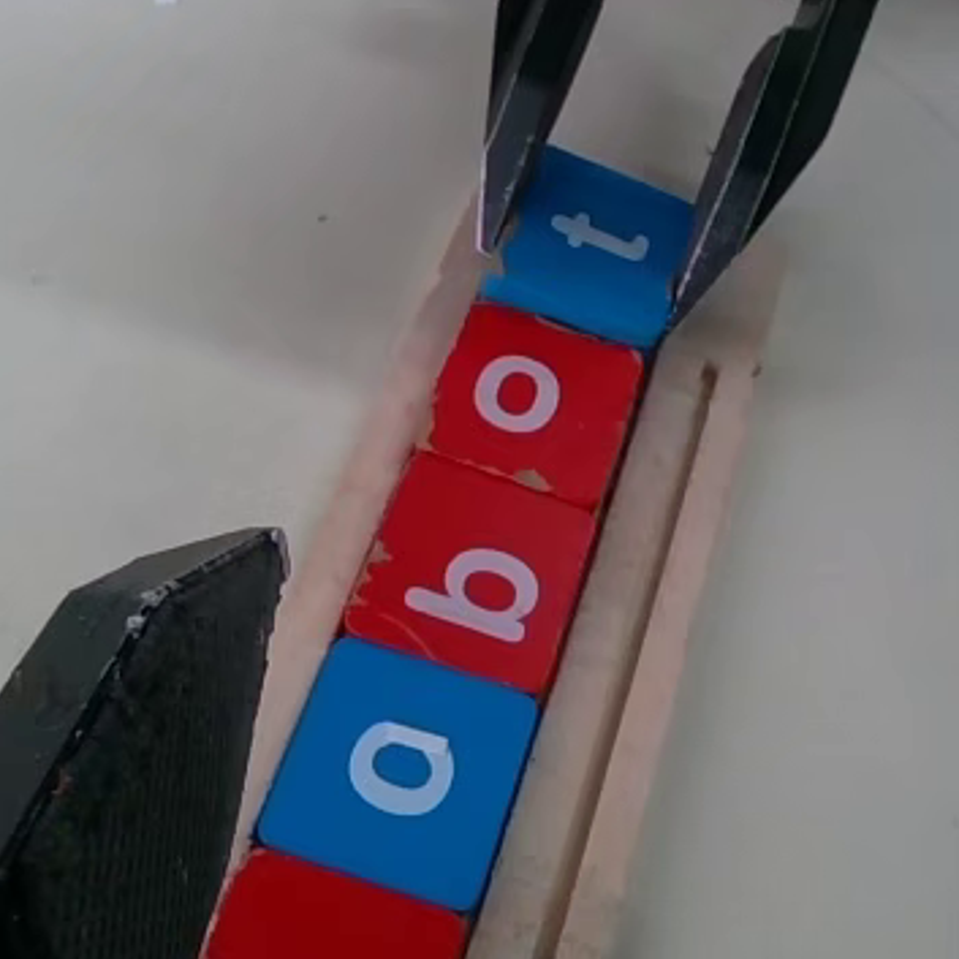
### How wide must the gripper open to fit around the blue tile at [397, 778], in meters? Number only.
0.030

